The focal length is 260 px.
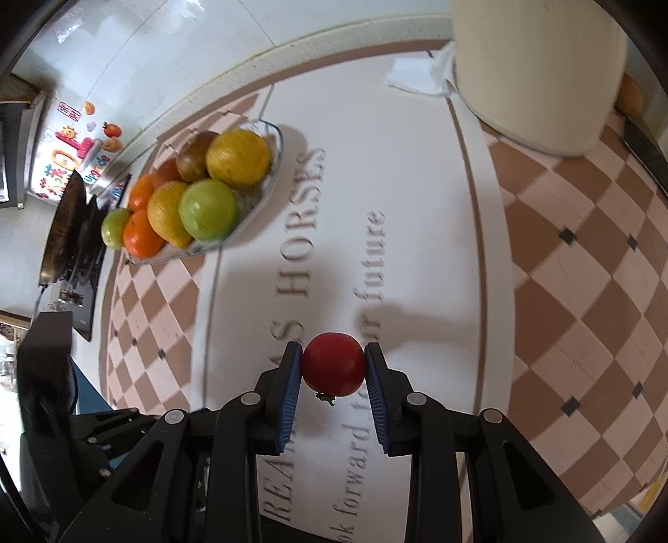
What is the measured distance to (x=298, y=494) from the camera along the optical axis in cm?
15.3

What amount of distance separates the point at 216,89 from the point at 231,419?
48.3 centimetres

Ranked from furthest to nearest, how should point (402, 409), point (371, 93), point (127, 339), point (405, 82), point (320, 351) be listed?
point (127, 339), point (371, 93), point (405, 82), point (320, 351), point (402, 409)

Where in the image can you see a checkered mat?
[585,293]

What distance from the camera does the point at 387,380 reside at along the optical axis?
0.09 metres

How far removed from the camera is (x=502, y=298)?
0.14 m

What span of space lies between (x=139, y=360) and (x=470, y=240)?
1.274 feet

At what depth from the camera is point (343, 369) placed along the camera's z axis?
0.11 metres

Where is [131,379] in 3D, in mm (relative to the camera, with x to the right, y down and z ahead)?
(-283, 135, 263)

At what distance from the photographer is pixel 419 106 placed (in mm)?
193

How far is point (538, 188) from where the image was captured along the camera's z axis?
14.0cm

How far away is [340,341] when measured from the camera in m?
0.12

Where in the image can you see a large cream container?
(539, 71)

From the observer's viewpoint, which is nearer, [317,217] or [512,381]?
[512,381]

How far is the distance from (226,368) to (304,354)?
0.12 metres

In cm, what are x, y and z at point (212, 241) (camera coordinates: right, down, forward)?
(-10.4, -3.7, 20.4)

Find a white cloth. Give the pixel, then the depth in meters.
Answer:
(422, 79), 0.188 meters

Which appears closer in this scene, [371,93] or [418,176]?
[418,176]

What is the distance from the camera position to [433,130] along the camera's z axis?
0.18 meters

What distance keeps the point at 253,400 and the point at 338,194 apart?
0.17m
